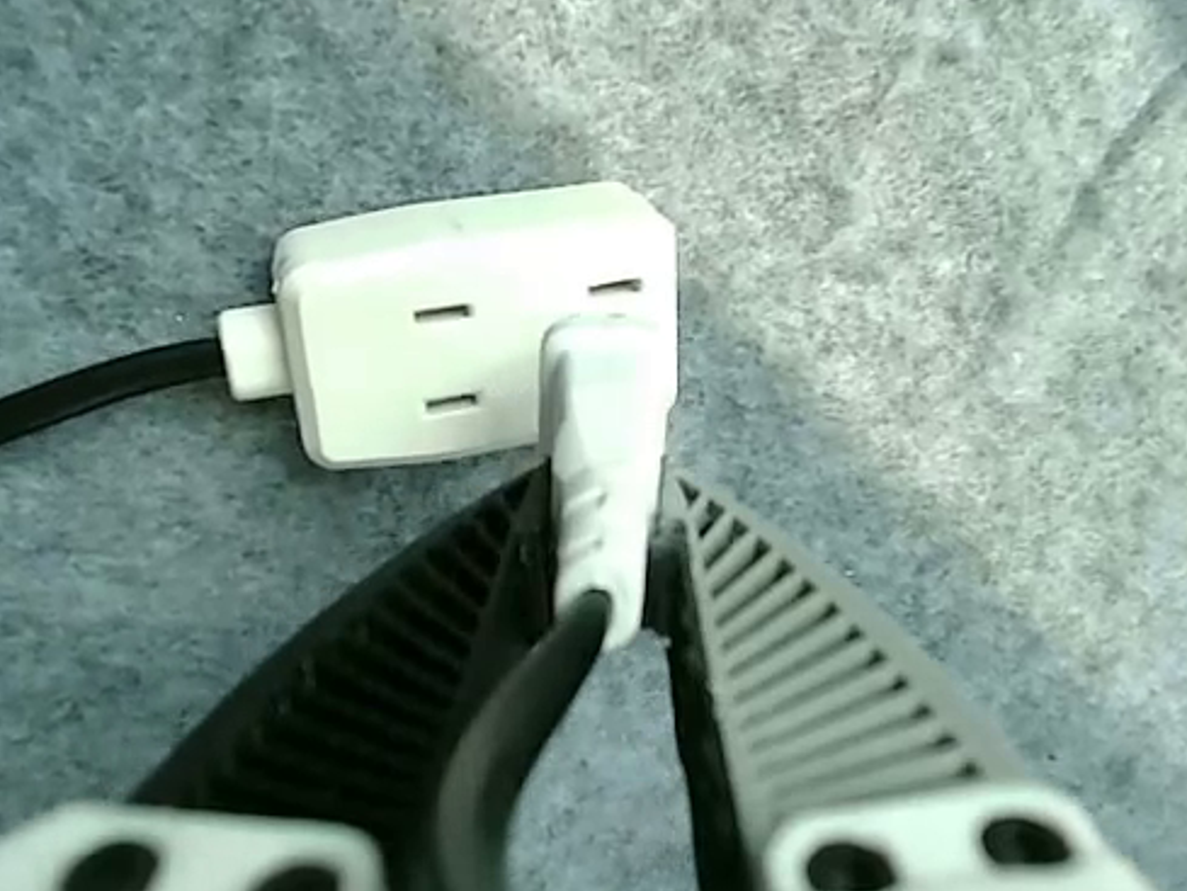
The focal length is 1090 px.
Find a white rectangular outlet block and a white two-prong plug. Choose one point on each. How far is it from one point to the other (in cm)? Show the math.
White rectangular outlet block: pixel (421, 353), depth ≈ 13.8 cm
White two-prong plug: pixel (600, 426), depth ≈ 12.2 cm
Difference across the image ≈ 2.5 cm
Depth difference = 13.8 - 12.2 = 1.6 cm
Total distance = √(difference across the image² + depth difference²) = √(2.5² + 1.6²) = 3.0 cm
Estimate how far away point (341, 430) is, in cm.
14.0
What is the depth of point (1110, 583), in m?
0.220
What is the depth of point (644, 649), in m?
0.188
